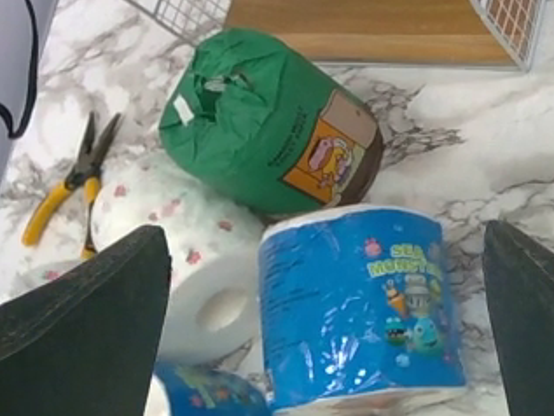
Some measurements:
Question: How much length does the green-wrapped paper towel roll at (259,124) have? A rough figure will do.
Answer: About 15 cm.

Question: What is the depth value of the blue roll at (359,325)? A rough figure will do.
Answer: About 35 cm.

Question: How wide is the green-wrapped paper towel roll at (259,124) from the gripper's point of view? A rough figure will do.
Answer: About 10 cm.

